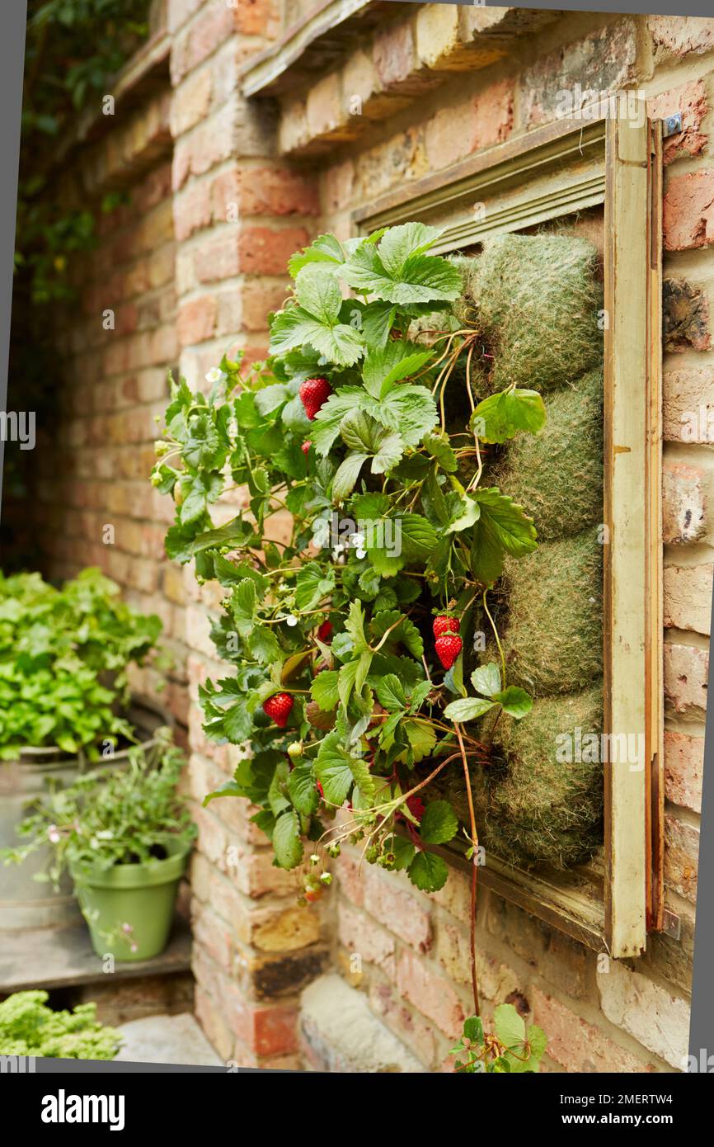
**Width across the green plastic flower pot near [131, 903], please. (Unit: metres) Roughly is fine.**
Approximately 0.2 m.

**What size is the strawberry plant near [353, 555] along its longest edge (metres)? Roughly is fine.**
Looks like 0.5 m.

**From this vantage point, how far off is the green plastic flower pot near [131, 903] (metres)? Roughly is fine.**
Roughly 2.3 m.

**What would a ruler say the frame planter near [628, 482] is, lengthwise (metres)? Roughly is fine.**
Roughly 0.7 m at its longest.

